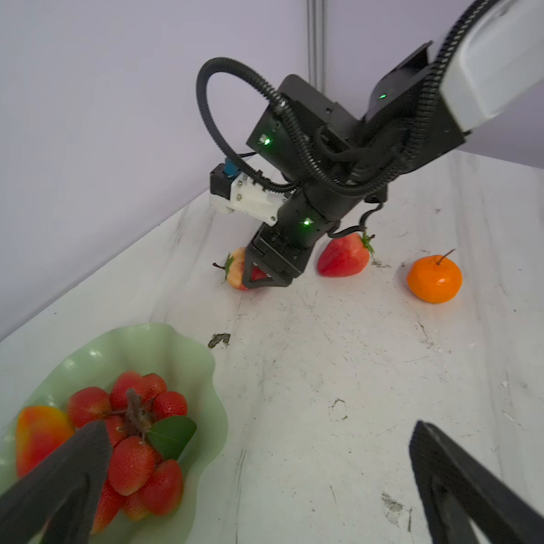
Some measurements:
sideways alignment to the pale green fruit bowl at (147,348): left 135 mm
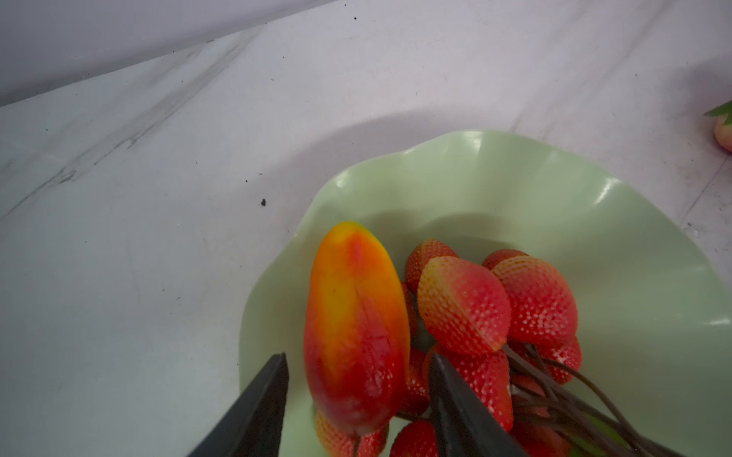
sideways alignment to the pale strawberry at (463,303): right 40 mm
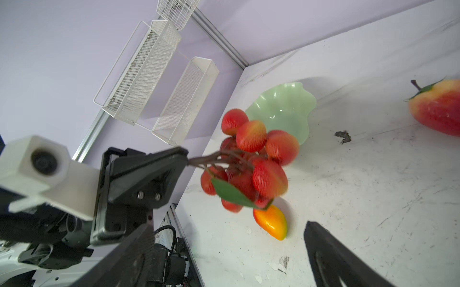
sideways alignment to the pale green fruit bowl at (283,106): right 160 mm
